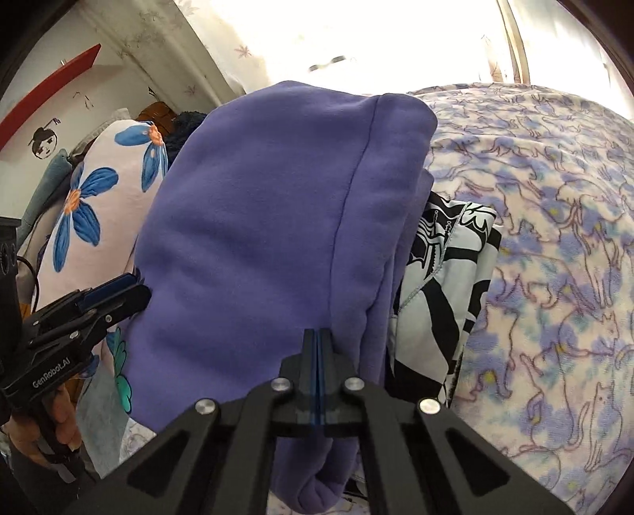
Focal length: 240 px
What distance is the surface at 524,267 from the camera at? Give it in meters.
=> The photo places the surface at 524,267 at a depth of 0.209 m.
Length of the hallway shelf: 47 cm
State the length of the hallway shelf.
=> 47 cm
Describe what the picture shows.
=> A black gripper holds a folded piece of cloth above a bed with patterned bedding, with a flowered pillow and a bright curtained window behind it.
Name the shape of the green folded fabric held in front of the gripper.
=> The folded fabric is purple, not green.
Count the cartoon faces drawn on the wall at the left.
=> There is one cartoon face on the wall.
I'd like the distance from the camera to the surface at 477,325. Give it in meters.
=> The surface at 477,325 lies at roughly 0.215 m from the camera.
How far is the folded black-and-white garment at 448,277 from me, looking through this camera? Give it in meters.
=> The distance from the camera to the folded black-and-white garment at 448,277 is 0.134 m.
